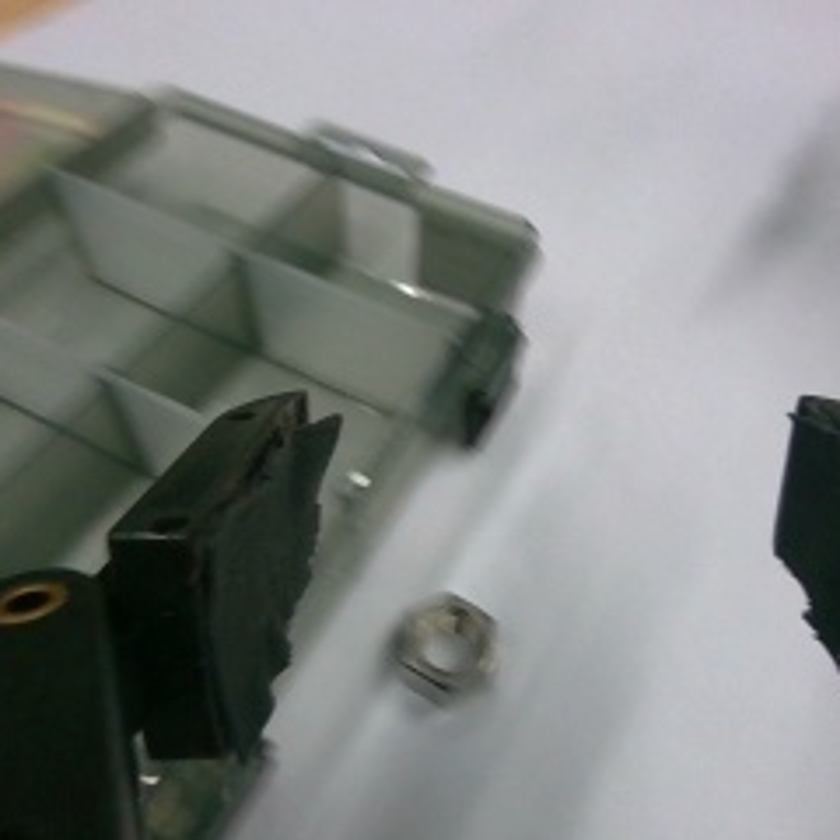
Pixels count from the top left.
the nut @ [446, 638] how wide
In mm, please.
23 mm
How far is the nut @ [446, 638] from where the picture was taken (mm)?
176 mm
